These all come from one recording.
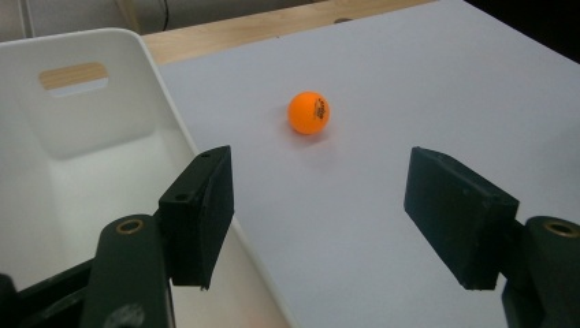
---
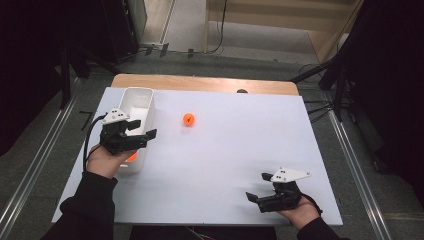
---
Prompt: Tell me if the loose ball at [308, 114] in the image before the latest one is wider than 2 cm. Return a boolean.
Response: true

